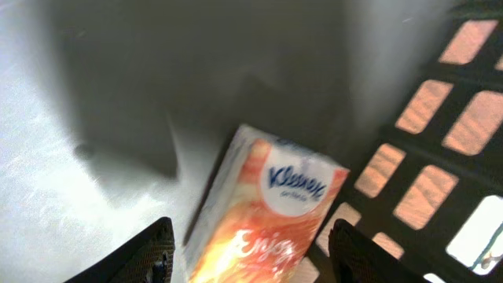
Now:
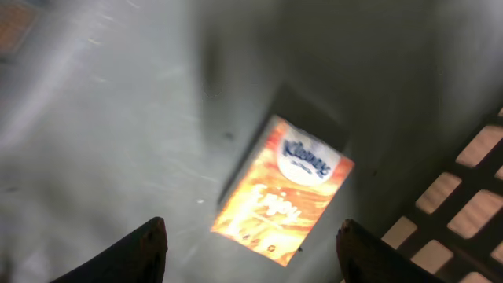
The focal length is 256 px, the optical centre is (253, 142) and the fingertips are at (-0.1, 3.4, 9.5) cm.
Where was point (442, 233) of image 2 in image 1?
[389, 223]
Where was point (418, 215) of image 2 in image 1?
[360, 200]
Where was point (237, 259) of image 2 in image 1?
out of view
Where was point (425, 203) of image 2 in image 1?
[365, 186]
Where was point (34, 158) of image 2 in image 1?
out of view
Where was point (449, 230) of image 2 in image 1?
[395, 218]
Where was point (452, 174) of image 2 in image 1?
[393, 145]
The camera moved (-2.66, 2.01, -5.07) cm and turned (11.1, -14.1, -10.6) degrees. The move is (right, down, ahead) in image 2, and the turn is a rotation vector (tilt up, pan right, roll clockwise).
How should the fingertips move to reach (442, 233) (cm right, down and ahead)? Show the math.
Match in image 1: (389, 223)
Lens distortion: small
Corrected for the turn = (389, 223) rotated by (-11.1, 14.1, 10.6) degrees = (476, 344)
Shift in y = 344 - 233 = 111 px
Pixels from centre = 344 - 142 = 202 px
Depth = (focal length * move down - pixels from centre * move ahead) / shift = (256 * 2.01 - 202 * (-5.07)) / 111 = (514.56 - (-1024.14)) / 111 = 1538.7 / 111 = 13.9 cm
Right of the camera ≈ 10.4 cm
Down from the camera ≈ 5.1 cm
From the fingertips = (right, down, depth) - fingertips = (10.4, 5.1, 13.9) - (-0.1, 3.4, 9.5) = (10.5, 1.7, 4.4) cm
Between the fingers? no
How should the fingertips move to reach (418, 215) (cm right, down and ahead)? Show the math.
Match in image 1: (360, 200)
Lens distortion: small
Corrected for the turn = (360, 200) rotated by (-11.1, 14.1, 10.6) degrees = (436, 300)
Shift in y = 300 - 215 = 85 px
Pixels from centre = 300 - 142 = 158 px
Depth = (focal length * move down - pixels from centre * move ahead) / shift = (256 * 2.01 - 158 * (-5.07)) / 85 = (514.56 - (-801.06)) / 85 = 1315.62 / 85 = 15.5 cm
Right of the camera = (x - centre x) * depth / focal length = (418 - 253) * 15.5 / 256 = 10.0 cm
Down from the camera = (y - centre y) * depth / focal length = (215 - 142) * 15.5 / 256 = 4.4 cm
From the fingertips = (right, down, depth) - fingertips = (10.0, 4.4, 15.5) - (-0.1, 3.4, 9.5) = (10.1, 1.0, 6.0) cm
Between the fingers? no
